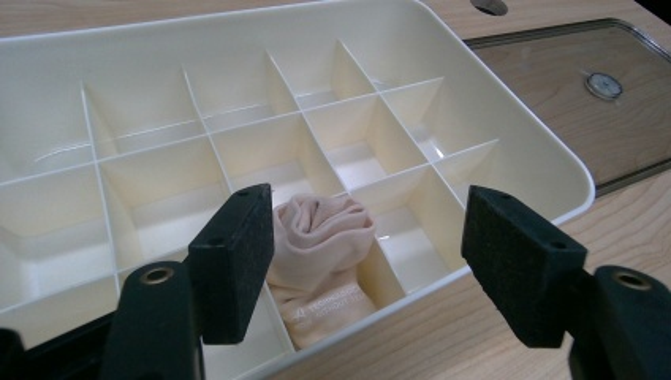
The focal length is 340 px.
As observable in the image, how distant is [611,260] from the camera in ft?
0.815

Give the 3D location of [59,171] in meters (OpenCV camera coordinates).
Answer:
(-0.136, -0.009, 0.168)

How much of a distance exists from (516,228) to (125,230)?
0.612ft

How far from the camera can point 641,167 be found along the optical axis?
0.305 m

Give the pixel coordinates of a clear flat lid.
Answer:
(587, 95)

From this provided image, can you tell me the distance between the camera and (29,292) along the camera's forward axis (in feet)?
0.588

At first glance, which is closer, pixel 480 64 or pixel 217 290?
pixel 217 290

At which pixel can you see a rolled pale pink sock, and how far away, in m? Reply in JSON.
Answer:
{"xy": [323, 244], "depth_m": 0.151}

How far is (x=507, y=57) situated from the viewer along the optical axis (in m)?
0.366

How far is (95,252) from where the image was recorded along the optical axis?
0.195m

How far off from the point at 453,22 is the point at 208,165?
32.8 cm

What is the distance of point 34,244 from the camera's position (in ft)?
0.629

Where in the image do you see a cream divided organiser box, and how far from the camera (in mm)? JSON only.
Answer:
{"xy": [508, 103], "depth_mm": 211}

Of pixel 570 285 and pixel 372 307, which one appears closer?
pixel 570 285

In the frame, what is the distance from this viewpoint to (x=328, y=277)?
171 millimetres

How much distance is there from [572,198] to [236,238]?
0.608 ft

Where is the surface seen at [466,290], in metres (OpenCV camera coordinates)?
(0.084, 0.064, 0.220)

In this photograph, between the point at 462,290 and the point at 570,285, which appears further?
the point at 462,290

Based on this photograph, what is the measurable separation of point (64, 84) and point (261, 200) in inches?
7.39

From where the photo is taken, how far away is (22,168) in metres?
0.214
